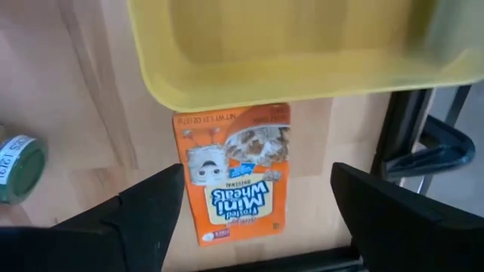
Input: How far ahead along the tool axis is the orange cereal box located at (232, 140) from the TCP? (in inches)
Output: about 2.1 in
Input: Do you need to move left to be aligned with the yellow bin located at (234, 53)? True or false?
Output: true
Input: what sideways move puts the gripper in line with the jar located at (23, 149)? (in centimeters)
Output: 15.0 cm to the left
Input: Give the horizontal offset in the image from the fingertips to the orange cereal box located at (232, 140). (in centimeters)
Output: 1.6 cm to the left
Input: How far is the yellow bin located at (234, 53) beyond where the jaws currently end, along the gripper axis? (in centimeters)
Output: about 8.6 cm
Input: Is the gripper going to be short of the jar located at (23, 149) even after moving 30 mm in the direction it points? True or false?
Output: true
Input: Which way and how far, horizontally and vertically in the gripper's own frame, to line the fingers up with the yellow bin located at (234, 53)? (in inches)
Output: 0.6 in to the left / 1.9 in up
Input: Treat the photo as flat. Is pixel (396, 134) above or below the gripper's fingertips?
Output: above
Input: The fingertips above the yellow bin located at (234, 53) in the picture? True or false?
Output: false
